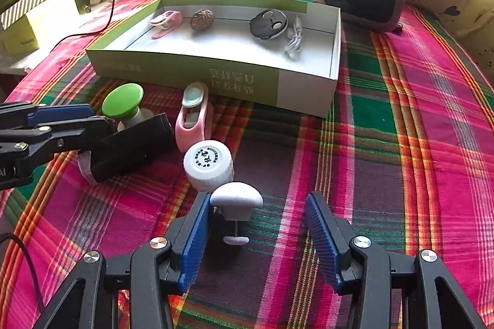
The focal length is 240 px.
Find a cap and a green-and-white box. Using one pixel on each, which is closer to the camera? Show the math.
Cap: pixel (209, 165), depth ≈ 12.3 cm
Green-and-white box: pixel (239, 65), depth ≈ 15.1 cm
Comparison: 12.3 < 15.1
Closer: cap
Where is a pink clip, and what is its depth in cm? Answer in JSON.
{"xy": [194, 122], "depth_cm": 14.3}
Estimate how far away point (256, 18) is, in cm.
24.0
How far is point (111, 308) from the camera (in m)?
0.05
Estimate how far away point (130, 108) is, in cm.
13.6
